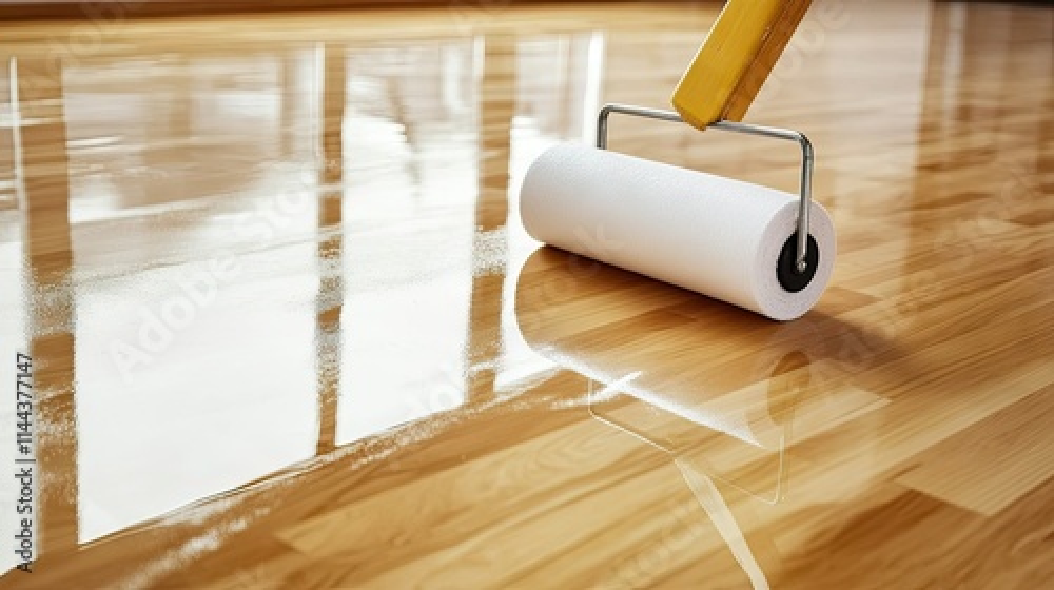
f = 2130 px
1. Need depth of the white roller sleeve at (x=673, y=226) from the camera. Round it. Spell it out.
five feet
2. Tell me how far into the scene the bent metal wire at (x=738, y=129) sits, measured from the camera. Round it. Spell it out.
five feet
